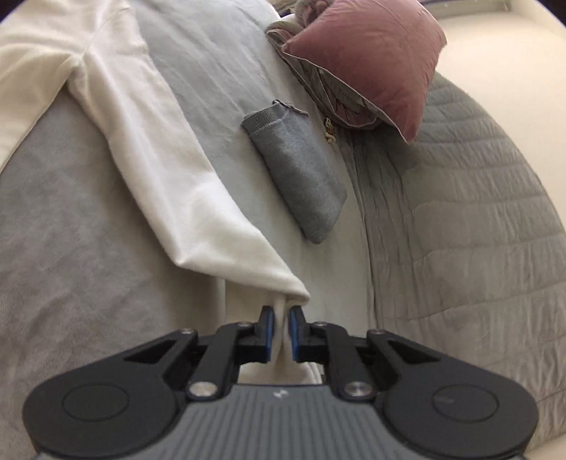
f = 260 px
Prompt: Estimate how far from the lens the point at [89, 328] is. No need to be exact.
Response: Roughly 11 cm.

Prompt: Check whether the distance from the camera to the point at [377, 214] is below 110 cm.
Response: yes

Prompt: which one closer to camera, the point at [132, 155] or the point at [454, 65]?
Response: The nearer one is the point at [132, 155].

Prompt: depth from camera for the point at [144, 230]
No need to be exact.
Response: Approximately 16 cm.

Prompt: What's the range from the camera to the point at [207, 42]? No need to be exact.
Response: It's 29 cm away.

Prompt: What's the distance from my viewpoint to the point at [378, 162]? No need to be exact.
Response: About 77 cm.

